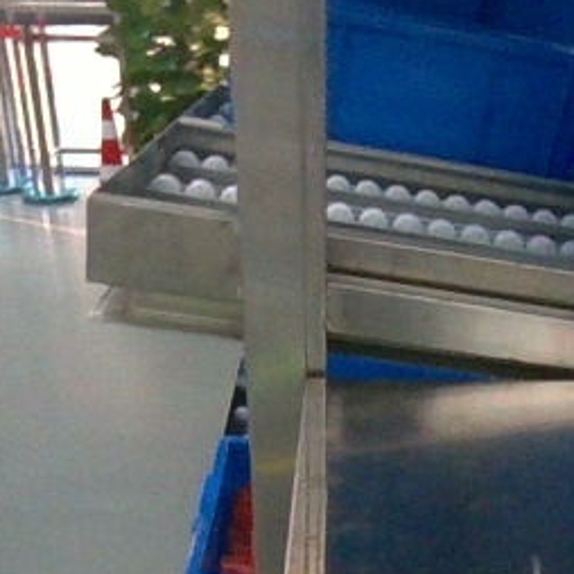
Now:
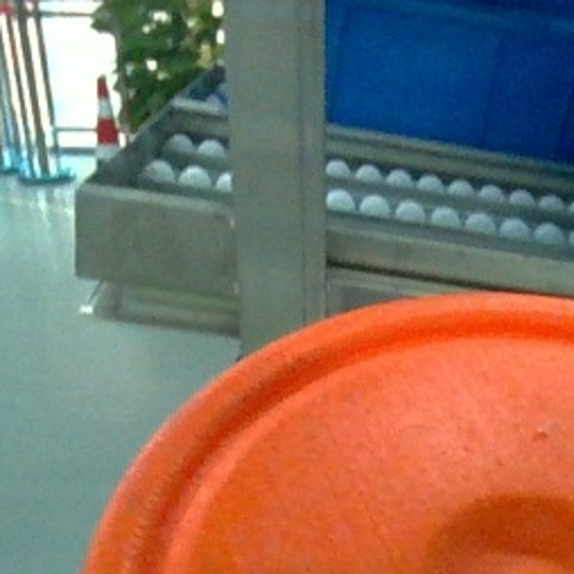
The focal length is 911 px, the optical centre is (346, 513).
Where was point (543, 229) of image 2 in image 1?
[536, 241]
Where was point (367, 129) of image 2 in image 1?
[366, 146]
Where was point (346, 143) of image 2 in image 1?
[346, 159]
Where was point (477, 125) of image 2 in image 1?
[473, 142]
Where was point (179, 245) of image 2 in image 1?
[186, 250]
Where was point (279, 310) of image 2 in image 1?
[281, 313]
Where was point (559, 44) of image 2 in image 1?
[552, 64]
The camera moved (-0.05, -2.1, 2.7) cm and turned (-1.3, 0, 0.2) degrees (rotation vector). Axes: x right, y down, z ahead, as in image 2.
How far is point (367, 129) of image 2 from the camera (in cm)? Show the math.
Match in image 1: (366, 146)
Lens distortion: small
Without the rotation = (366, 146) rotated by (1.3, 0, -0.2) degrees = (365, 122)
Shift in y = 122 - 129 = -7 px, too small to triangulate
Depth ≈ 113.5 cm
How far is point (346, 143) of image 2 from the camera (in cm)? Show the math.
Match in image 1: (346, 159)
Lens distortion: small
Without the rotation = (346, 159) rotated by (1.3, 0, -0.2) degrees = (345, 135)
Shift in y = 135 - 143 = -8 px, too small to triangulate
Depth ≈ 107.8 cm
